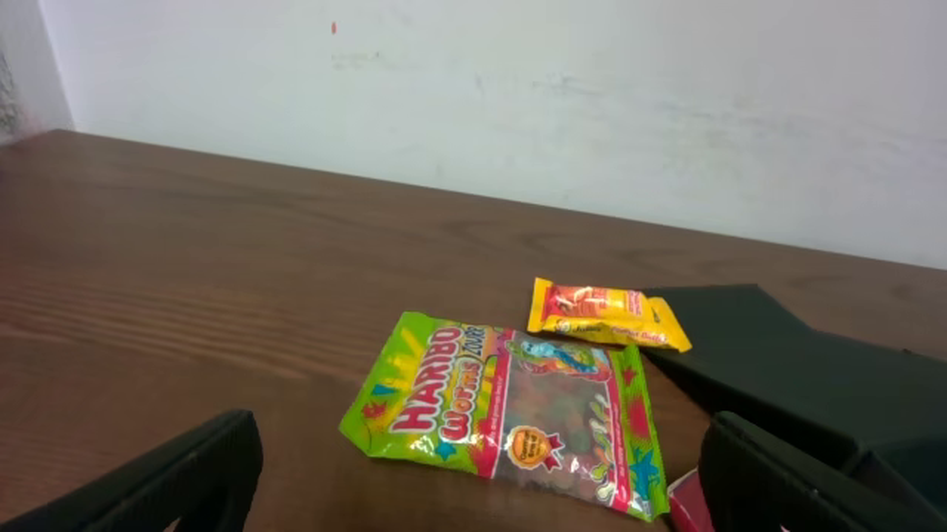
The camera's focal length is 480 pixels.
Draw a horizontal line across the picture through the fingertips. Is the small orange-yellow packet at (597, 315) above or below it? above
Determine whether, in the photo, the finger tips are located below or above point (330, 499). above
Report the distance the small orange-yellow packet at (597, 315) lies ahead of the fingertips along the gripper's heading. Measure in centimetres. approx. 25.0 cm
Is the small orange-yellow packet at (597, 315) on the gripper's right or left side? right
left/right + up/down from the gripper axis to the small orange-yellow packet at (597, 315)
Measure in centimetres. 9.4 cm to the right / 12.7 cm down
